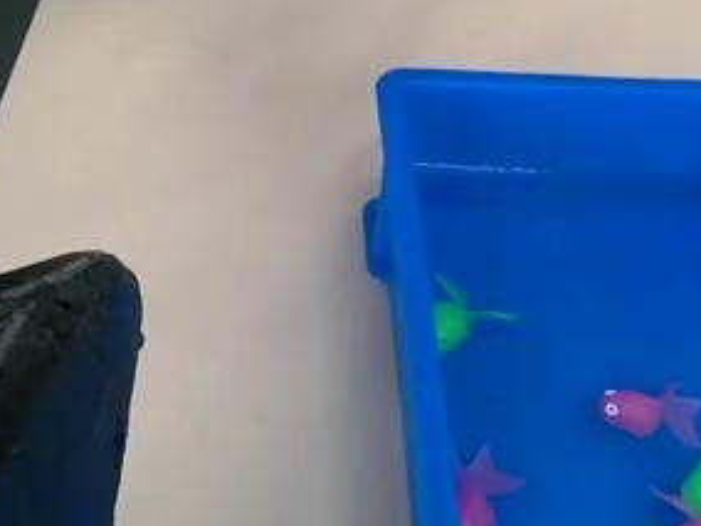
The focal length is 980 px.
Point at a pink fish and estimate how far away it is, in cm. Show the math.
Location: (635, 413)
Endpoints: (601, 398), (695, 418)
Apparent size = sqrt((695 - 601)^2 + (418 - 398)^2) = 96 px
Actual size: about 3.5 cm
Depth = focal length * actual size / apparent size = 980 * 3.5 / 96 = 35.7 cm
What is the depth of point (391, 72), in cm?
36.5
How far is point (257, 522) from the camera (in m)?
0.325
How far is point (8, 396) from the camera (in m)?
0.066
